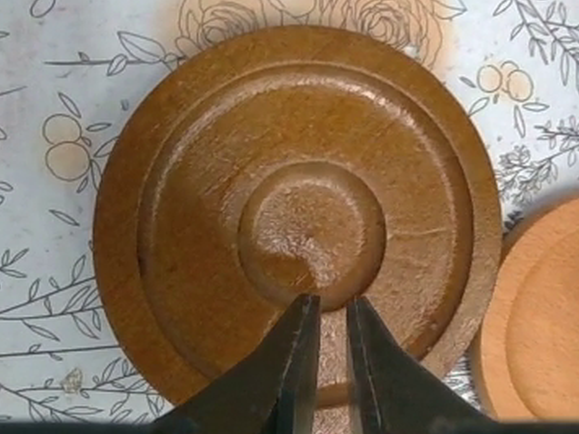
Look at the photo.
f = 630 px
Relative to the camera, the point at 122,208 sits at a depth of 153mm.
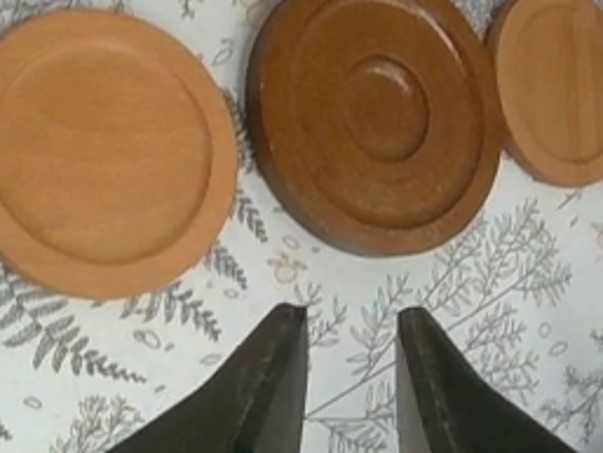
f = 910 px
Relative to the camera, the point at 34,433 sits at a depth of 275mm.
